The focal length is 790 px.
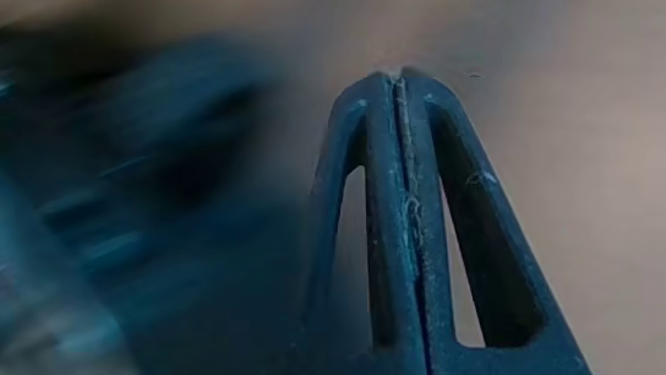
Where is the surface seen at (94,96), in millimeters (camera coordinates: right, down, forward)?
(-155, -59, 508)

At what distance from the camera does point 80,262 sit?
430 millimetres

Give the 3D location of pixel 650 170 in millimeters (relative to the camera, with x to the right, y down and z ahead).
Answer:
(170, -9, 424)

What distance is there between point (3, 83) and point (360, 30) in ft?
0.753

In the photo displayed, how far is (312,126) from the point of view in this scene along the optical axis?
577 mm

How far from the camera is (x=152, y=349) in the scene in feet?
1.359

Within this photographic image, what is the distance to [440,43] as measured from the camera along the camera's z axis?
48.7 cm

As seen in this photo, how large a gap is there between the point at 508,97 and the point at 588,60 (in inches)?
2.27

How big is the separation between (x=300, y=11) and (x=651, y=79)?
25.4 cm

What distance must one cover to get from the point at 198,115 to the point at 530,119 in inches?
8.20

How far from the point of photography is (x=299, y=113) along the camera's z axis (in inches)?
23.63

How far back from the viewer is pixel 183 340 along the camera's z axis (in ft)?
1.390

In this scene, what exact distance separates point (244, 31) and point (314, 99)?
0.278 ft

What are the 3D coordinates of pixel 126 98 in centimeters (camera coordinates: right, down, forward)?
(-13.6, -5.8, 51.5)

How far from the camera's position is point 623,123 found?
1.391ft

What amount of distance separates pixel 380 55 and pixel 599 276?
196 mm

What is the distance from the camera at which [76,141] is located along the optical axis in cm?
47.4

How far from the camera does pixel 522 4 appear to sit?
43.6cm
